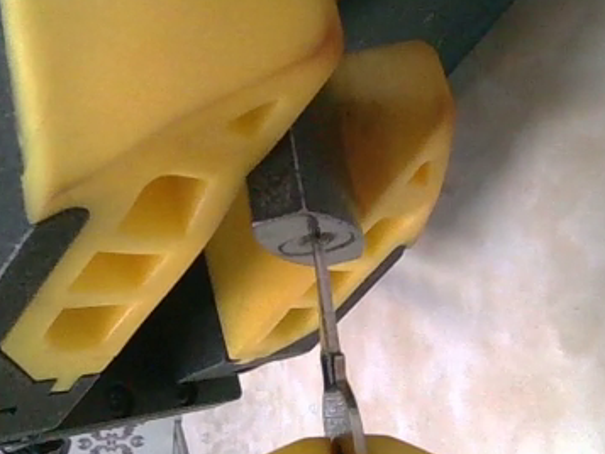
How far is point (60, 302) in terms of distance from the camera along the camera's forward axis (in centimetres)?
8.1

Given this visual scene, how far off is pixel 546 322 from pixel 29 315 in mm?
91

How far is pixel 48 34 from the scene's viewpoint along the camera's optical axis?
0.074m

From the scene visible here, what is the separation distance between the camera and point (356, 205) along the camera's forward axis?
0.299 ft

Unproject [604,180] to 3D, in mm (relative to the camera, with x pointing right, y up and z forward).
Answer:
(51, 8, 111)

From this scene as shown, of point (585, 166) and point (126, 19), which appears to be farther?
point (585, 166)

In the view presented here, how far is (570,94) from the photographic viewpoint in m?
0.121

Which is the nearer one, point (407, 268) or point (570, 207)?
point (570, 207)

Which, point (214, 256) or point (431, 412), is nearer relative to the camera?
point (214, 256)

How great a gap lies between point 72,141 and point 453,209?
11.1 centimetres

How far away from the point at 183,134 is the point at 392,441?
4.8 centimetres

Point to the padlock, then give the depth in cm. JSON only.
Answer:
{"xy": [294, 202], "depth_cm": 8.2}

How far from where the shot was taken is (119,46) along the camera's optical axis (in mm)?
73

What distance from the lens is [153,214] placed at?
0.264 feet

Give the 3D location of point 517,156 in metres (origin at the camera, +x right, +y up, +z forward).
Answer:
(0.045, 0.015, 0.137)

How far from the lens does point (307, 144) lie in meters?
0.084

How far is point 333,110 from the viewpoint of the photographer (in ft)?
0.293

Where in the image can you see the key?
[327,317]

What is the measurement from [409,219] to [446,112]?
22mm
